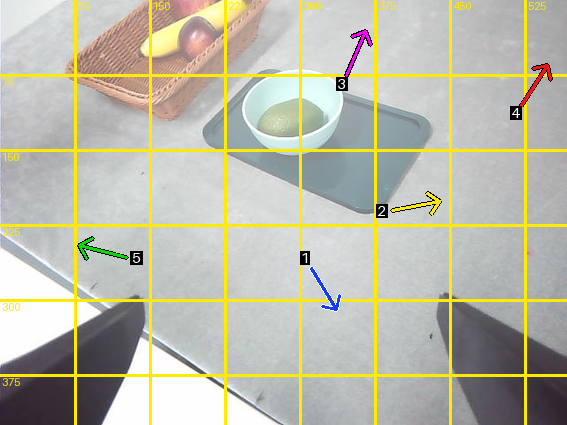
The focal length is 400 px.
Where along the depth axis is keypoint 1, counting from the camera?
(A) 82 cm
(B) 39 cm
(B) 39 cm
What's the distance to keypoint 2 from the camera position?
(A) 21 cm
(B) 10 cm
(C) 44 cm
(C) 44 cm
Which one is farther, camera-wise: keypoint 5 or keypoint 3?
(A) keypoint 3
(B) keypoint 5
(A) keypoint 3
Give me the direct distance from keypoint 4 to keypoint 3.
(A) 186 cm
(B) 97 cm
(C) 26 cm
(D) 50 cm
(C) 26 cm
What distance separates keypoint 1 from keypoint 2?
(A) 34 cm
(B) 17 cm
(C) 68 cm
(B) 17 cm
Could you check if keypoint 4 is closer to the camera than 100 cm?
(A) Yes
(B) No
(A) Yes
